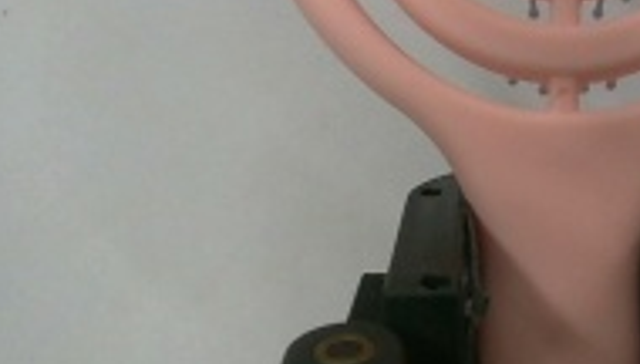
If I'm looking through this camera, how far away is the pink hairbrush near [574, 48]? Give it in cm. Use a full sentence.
The camera sees the pink hairbrush near [574, 48] at a depth of 6.5 cm.
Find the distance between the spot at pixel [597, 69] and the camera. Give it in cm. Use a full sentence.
From the viewpoint of this photo, the spot at pixel [597, 69] is 6.5 cm away.
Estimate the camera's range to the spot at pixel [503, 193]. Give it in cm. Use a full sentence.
The spot at pixel [503, 193] lies at roughly 7.0 cm from the camera.
